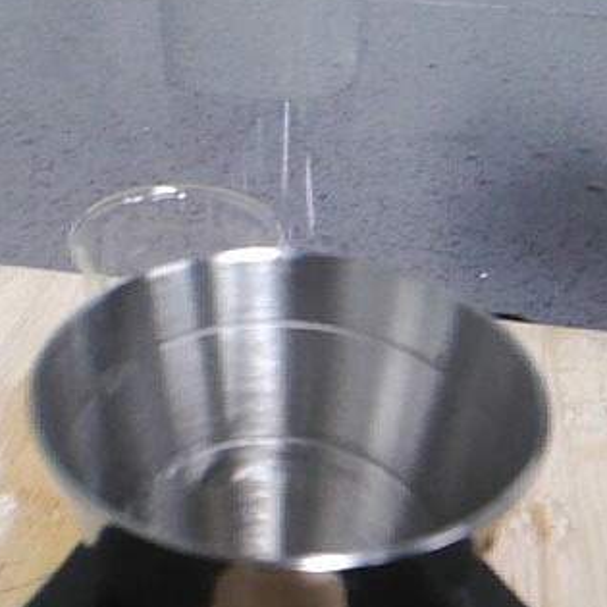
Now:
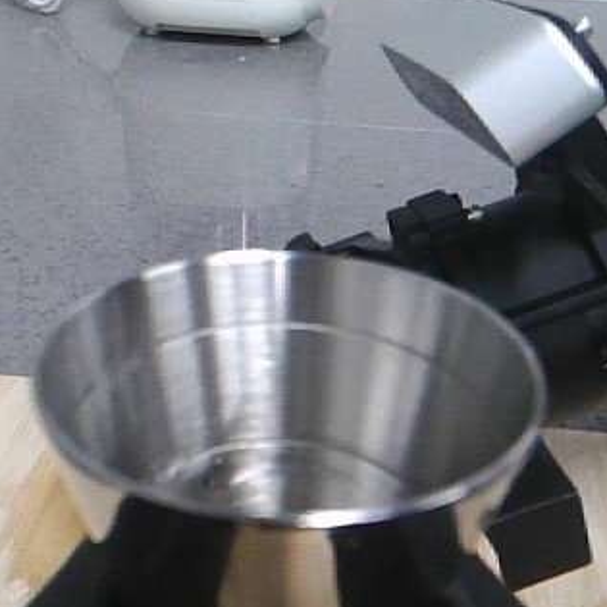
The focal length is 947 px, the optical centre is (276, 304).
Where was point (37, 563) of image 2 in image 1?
[27, 477]
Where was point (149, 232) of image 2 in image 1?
[176, 115]
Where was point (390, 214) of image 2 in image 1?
moved
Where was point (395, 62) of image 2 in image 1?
moved
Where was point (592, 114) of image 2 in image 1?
moved
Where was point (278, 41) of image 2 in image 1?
out of view
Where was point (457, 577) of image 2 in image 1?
on the gripper
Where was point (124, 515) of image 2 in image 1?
on the gripper
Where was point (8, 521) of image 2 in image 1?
out of view
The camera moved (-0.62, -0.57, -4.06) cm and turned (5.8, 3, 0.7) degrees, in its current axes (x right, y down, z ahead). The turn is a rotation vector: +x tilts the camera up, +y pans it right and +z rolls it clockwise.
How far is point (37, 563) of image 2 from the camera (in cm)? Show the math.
Match in image 1: (27, 477)
Lens distortion: small
With the camera's turn undone = (27, 477) rotated by (-5.8, -3, -0.7) degrees = (-31, 585)
Disparity in x = -31 − 37 = -68 px
Pixels from centre = -31 − 276 = -307 px
Depth = (focal length × move right − pixels from centre × move ahead) ÷ disparity = (947 × (-0.62) − (-307) × (-4.06)) ÷ (-68) = (-587.14 − 1246.42) ÷ (-68) = -1833.56 ÷ (-68) = 27.0 cm
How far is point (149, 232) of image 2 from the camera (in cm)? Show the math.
Match in image 1: (176, 115)
Lens distortion: small
With the camera's turn undone = (176, 115) rotated by (-5.8, -3, -0.7) degrees = (126, 214)
Disparity in x = 126 − 149 = -23 px
Pixels from centre = 126 − 276 = -150 px
Depth = (focal length × move right − pixels from centre × move ahead) ÷ disparity = (947 × (-0.62) − (-150) × (-4.06)) ÷ (-23) = (-587.14 − 609) ÷ (-23) = -1196.14 ÷ (-23) = 52.0 cm
